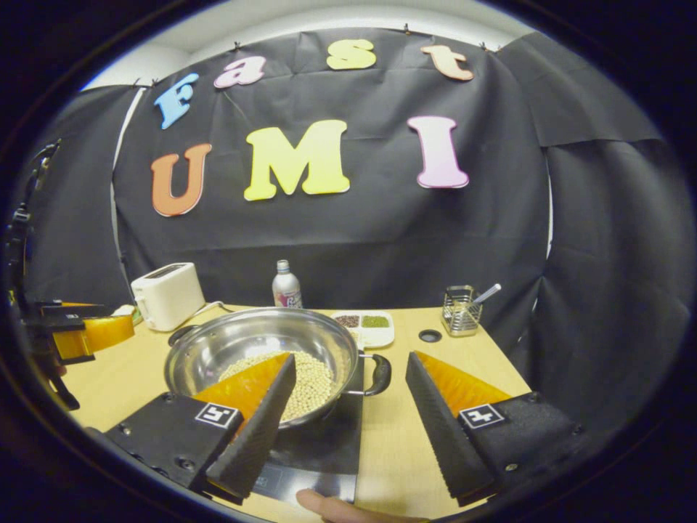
Measure the divided grain dish located at (366, 325) to the pot located at (246, 338), straight line.
=> 28.6 cm
How far does the camera sit from the divided grain dish located at (366, 325)?
=> 54.2 cm
At what distance from the camera does the surface at (290, 427) appear?
=> 14.6 cm
Depth comparison between the pot located at (246, 338) and the surface at (320, 275): which is farther?
=> The surface at (320, 275)
In this image, is the surface at (526, 189) over 41 cm away from the camera? Return a boolean.
=> True
Guess how far the surface at (319, 335) is from the lens.
=> 35.5 cm
